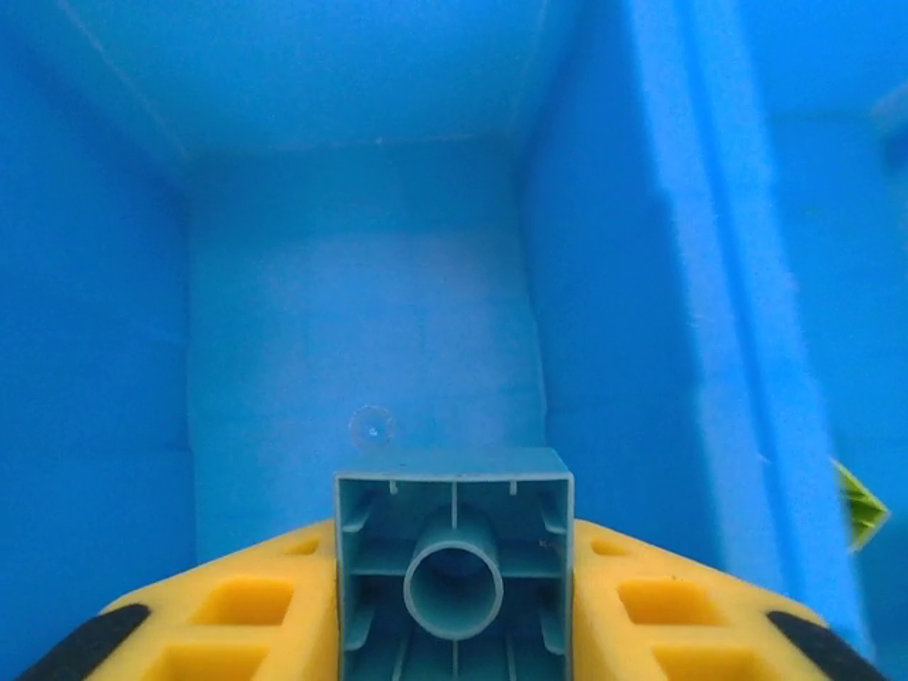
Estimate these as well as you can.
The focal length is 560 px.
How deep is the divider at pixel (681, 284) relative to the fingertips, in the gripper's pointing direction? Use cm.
3.0 centimeters
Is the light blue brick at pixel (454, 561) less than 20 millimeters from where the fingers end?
yes
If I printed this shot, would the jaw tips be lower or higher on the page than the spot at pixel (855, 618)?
higher
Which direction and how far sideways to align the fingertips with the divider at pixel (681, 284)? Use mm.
43 millimeters to the right
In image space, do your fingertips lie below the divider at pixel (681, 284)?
yes
